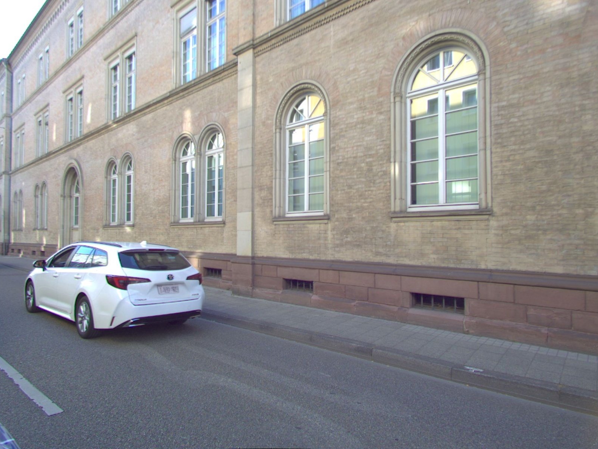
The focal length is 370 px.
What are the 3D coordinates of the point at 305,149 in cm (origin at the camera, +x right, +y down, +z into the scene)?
(15, -171, 882)

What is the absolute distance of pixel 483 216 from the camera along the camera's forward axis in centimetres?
569

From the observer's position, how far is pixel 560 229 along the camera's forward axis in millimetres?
5118

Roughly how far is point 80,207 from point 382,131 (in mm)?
15472

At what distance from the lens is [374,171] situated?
6.87 metres

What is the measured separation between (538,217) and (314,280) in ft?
12.6

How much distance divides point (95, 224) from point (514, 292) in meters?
15.7

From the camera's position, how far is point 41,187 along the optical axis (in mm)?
21089

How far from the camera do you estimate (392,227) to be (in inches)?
260

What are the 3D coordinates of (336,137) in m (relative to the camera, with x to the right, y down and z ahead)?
(0.72, -1.67, 7.41)

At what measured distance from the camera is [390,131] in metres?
6.68

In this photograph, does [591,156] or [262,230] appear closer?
[591,156]

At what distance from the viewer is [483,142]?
5718 millimetres

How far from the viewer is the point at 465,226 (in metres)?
5.87

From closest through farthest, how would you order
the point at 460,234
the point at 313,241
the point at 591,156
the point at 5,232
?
the point at 591,156 < the point at 460,234 < the point at 313,241 < the point at 5,232

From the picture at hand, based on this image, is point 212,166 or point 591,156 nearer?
point 591,156

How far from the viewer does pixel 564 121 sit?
16.8 feet

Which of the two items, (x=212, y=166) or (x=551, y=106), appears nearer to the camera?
(x=551, y=106)

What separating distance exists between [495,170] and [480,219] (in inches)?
28.6

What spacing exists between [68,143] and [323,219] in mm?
16152

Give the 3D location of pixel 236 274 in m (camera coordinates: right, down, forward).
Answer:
(-1.53, 1.19, 8.97)

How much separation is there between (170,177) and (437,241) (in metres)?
8.71

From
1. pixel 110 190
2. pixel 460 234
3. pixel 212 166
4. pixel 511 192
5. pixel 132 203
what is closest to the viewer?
pixel 511 192
